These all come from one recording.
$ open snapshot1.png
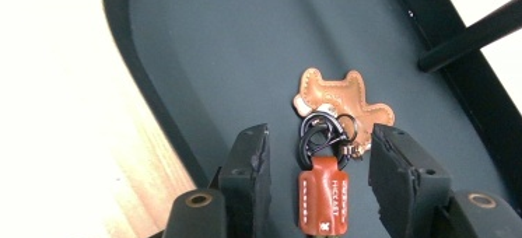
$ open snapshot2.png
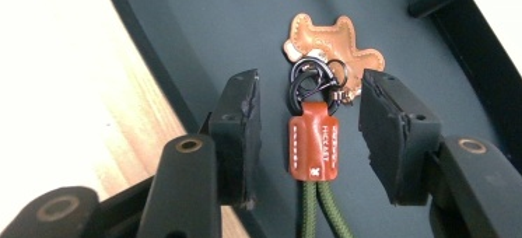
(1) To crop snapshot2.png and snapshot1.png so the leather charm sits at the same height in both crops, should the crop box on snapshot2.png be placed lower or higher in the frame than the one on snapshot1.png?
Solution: higher
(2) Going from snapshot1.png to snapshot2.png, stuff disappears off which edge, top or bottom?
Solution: top
